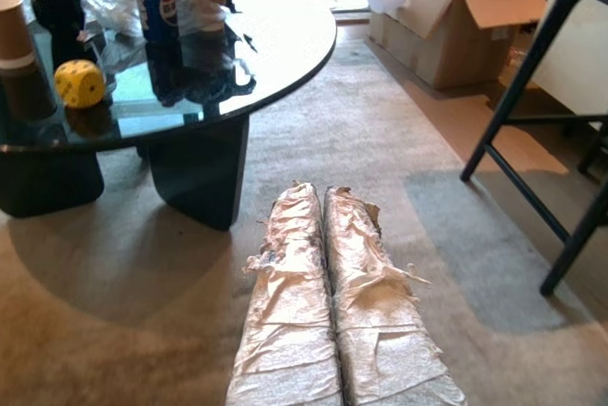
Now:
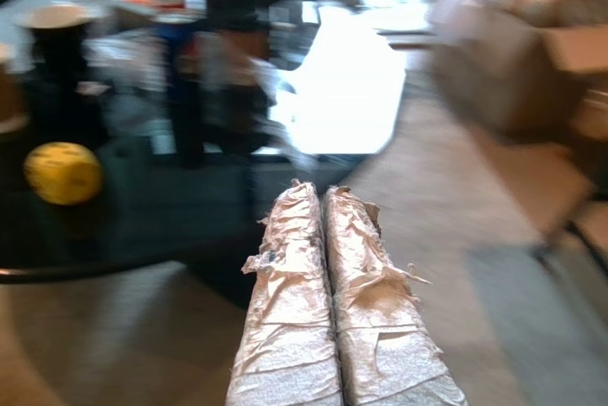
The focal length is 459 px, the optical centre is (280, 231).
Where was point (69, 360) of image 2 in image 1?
[74, 278]
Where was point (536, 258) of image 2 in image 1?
[463, 180]
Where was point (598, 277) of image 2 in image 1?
[512, 190]
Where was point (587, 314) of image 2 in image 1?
[502, 217]
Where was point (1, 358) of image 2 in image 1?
[13, 281]
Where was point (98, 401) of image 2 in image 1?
[104, 304]
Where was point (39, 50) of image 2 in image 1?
[39, 4]
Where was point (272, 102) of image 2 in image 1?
[235, 39]
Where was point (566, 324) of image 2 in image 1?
[486, 225]
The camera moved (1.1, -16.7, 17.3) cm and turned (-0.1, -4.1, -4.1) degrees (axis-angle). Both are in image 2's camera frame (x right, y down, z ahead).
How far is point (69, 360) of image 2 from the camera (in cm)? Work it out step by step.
Same point in image 1: (74, 278)
Lens distortion: small
Without the rotation = (74, 278) rotated by (0.1, 4.1, 4.1) degrees = (110, 263)
Disparity in y = 263 - 360 = -97 px
Pixels from centre = 263 - 231 = 32 px
Depth = (focal length · move down - pixels from centre · move ahead) / disparity = (459 · (-16.7) - 32 · 17.3) / (-97) = (-7665.3 - 553.6) / (-97) = -8218.9 / (-97) = 84.7 cm
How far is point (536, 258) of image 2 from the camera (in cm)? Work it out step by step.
Same point in image 1: (463, 180)
Lens distortion: small
Without the rotation = (463, 180) rotated by (0.1, 4.1, 4.1) degrees = (506, 192)
Disparity in y = 192 - 258 = -66 px
Pixels from centre = 192 - 231 = -39 px
Depth = (focal length · move down - pixels from centre · move ahead) / disparity = (459 · (-16.7) - (-39) · 17.3) / (-66) = (-7665.3 - (-674.7)) / (-66) = -6990.6 / (-66) = 105.9 cm
